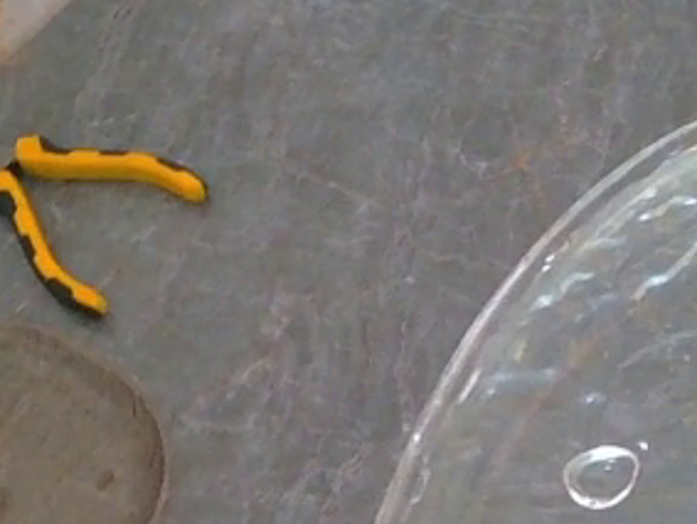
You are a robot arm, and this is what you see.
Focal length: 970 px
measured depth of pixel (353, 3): 55.2cm
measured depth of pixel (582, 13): 53.9cm
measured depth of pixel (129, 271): 47.5cm
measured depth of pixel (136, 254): 47.9cm
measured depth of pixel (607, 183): 48.1cm
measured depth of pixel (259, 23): 54.9cm
